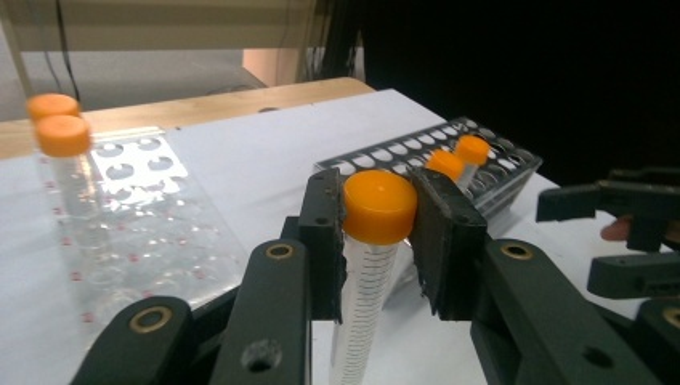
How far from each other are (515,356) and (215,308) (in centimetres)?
5.6

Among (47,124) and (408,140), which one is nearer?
(47,124)

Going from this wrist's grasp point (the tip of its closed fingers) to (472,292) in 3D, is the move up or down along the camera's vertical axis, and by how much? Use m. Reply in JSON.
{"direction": "down", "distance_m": 0.020}

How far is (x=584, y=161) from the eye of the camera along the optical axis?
3.147 feet

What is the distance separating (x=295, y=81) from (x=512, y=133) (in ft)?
3.88

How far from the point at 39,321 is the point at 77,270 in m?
0.08

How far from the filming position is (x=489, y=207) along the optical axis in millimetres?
329

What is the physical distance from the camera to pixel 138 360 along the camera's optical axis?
47 millimetres

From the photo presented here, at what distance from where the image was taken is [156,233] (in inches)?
7.51

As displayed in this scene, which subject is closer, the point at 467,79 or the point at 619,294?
the point at 619,294

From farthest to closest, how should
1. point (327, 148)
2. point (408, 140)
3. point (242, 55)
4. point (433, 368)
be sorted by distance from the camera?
1. point (242, 55)
2. point (327, 148)
3. point (408, 140)
4. point (433, 368)

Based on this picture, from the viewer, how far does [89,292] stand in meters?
0.16

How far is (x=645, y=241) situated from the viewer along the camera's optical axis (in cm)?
24.5

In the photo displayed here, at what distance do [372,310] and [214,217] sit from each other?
12.9 centimetres

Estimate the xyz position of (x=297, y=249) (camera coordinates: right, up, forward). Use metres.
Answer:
(-0.008, -0.011, 0.070)

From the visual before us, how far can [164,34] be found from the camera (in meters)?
1.37

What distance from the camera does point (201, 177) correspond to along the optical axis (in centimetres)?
33.8

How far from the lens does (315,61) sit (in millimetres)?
1870

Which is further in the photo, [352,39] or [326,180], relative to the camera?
[352,39]

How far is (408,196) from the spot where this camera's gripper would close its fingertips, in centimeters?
1.4

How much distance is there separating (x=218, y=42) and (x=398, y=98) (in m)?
1.21

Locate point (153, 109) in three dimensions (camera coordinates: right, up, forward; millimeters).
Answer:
(-242, 107, 449)

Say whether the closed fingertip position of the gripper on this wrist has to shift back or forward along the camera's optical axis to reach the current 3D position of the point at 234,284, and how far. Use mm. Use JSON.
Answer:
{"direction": "forward", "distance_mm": 64}

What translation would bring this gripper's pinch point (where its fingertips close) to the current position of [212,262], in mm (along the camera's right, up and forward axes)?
(-77, -35, 73)

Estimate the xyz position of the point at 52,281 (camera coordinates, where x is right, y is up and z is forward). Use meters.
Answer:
(-0.188, -0.058, 0.226)

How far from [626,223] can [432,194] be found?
0.865ft

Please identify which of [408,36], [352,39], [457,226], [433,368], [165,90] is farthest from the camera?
[165,90]
